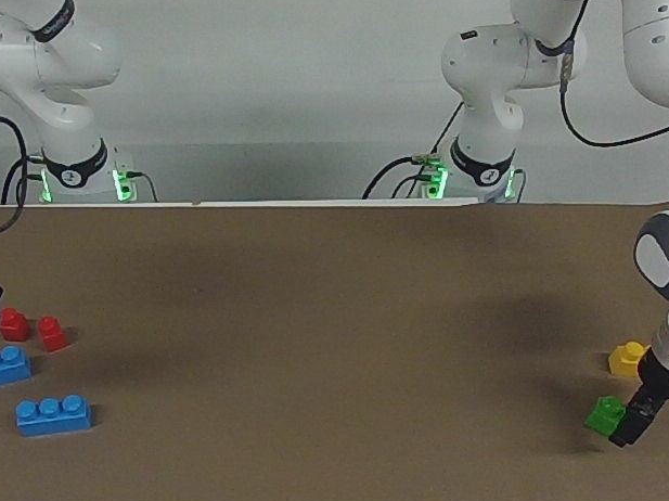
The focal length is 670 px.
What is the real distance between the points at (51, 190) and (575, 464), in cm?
108.3
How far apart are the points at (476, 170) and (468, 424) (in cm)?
56.6
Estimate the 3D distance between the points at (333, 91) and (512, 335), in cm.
98.5
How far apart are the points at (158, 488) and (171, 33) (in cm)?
118.5
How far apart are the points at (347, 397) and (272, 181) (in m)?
1.169
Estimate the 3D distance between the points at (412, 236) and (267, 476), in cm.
53.1
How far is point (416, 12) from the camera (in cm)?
161.2
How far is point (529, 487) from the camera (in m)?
0.930
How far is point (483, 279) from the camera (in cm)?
114.8
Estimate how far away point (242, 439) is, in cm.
96.6
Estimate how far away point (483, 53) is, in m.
1.108
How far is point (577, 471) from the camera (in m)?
0.942
